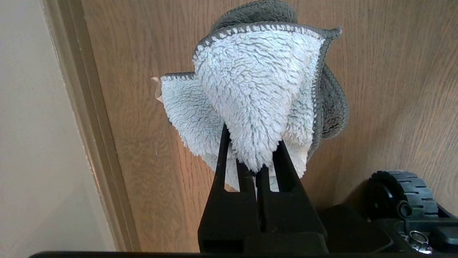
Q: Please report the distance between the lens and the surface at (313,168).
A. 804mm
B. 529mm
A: B
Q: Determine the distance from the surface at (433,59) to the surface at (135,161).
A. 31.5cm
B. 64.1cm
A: B
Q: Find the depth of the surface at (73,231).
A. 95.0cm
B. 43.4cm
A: B
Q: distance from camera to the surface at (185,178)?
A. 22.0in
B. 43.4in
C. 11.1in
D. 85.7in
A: A
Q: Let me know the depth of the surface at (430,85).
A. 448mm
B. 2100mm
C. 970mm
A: A
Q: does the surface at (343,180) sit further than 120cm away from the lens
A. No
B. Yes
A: A
